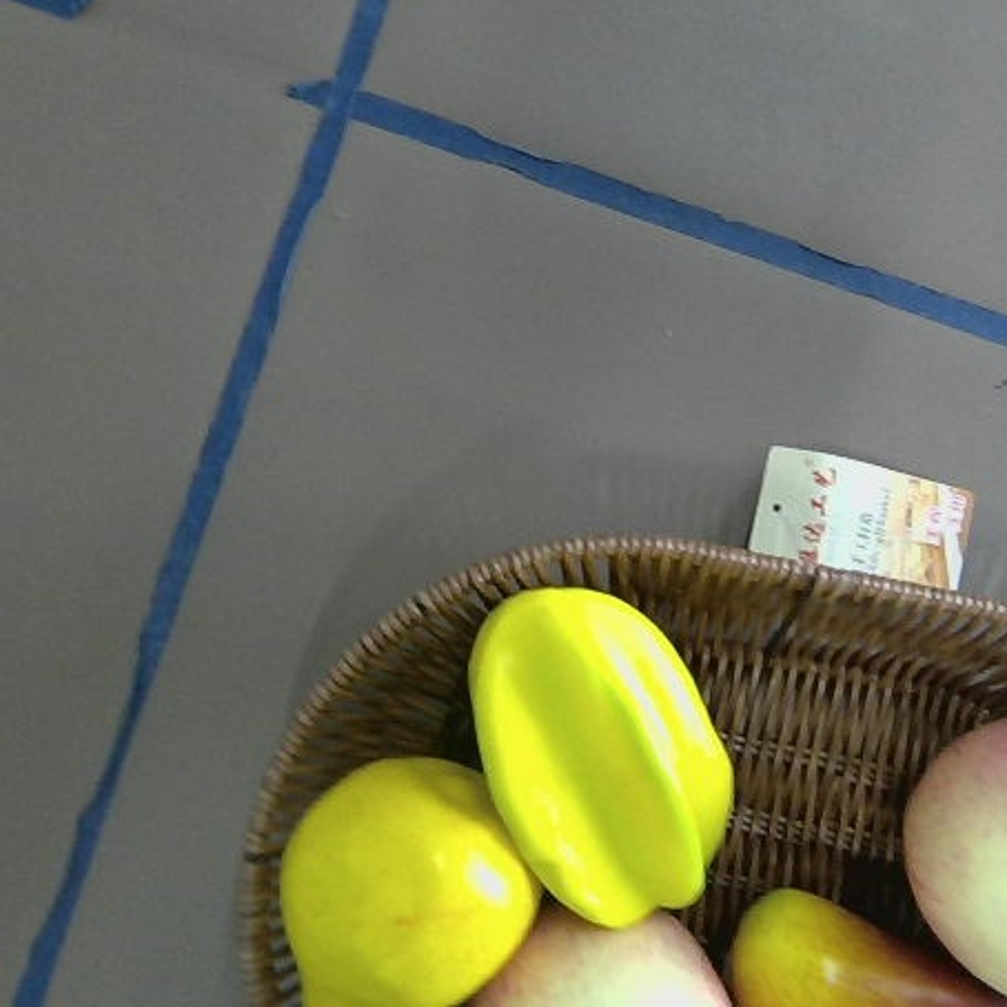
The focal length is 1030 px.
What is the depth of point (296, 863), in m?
0.276
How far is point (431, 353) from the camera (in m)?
0.347
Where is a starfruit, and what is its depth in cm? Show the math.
Pixel: (608, 772)
Edge pixels: (526, 592), (670, 906)
Apparent span = √((670 − 526)² + (906 − 592)²) = 345 px
Physical span ≈ 10.1 cm
Distance = focal length × physical span ÷ apparent span = 1030 × 10.1 ÷ 345 = 30.2 cm
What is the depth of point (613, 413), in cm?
34.9
